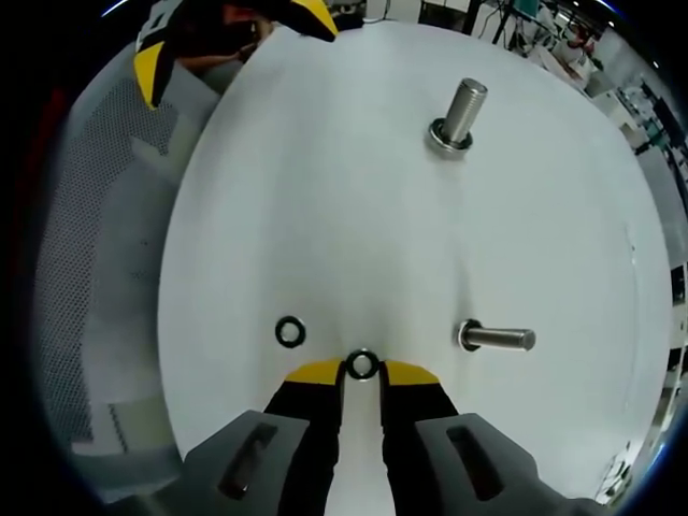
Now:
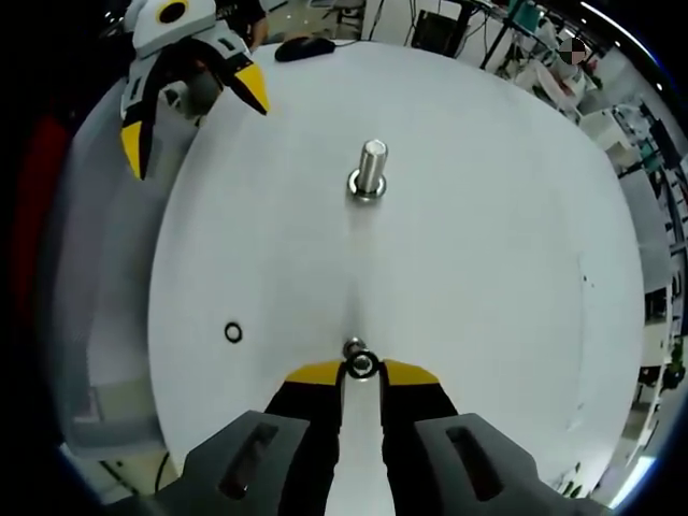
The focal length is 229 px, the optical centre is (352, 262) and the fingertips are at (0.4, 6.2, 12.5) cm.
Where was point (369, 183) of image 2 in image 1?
[457, 130]
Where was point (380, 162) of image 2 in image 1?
[476, 103]
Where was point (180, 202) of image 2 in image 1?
[198, 175]
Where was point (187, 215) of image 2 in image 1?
[209, 185]
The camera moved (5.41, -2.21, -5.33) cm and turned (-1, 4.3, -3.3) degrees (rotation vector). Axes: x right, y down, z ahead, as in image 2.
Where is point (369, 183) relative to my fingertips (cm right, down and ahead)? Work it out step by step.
Same point in image 1: (457, 130)
Lens distortion: too large to triangulate
Depth by eye ≈ 18.2 cm
Right of the camera ≈ 1.4 cm
Down from the camera ≈ -6.6 cm
Offset = (right, down, depth) - fingertips = (1.4, -6.6, 18.2) - (0.4, 6.2, 12.5) = (1.0, -12.8, 5.7) cm
Would closing now pinch that exact spot? no
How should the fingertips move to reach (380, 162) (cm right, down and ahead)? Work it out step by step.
Same point in image 1: (476, 103)
Lens distortion: too large to triangulate
Depth by eye ≈ 15.6 cm
Right of the camera ≈ 2.1 cm
Down from the camera ≈ -7.3 cm
Offset = (right, down, depth) - fingertips = (2.1, -7.3, 15.6) - (0.4, 6.2, 12.5) = (1.7, -13.5, 3.1) cm
Would closing now pinch that exact spot? no
